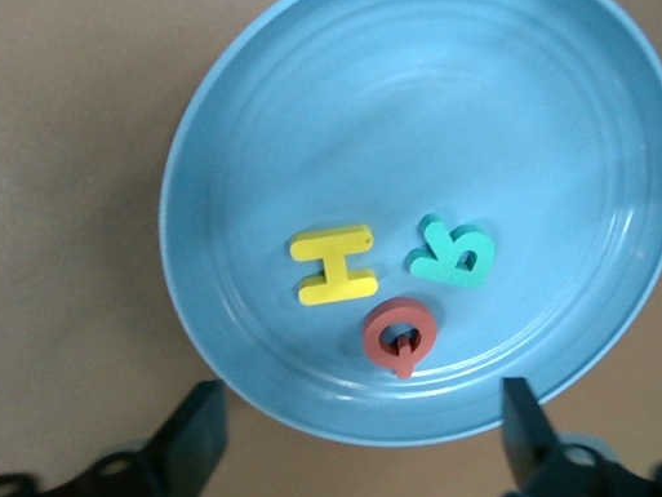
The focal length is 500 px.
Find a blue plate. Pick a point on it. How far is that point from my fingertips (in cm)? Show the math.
Where the fingertips would meet: at (364, 387), depth ≈ 16.4 cm
Blue plate: at (537, 88), depth ≈ 19.1 cm
Ahead = object depth - fingertip depth = 19.1 - 16.4 = 2.7 cm
Right of the fingertips ≈ 6.4 cm
Down from the fingertips ≈ -10.5 cm
Straight-line distance = √(ahead² + right² + down²) = √(2.7² + 6.4² + (-10.5)²) = 12.6 cm
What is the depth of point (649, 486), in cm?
10.2
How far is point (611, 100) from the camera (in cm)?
19.3
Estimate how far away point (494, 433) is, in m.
0.261
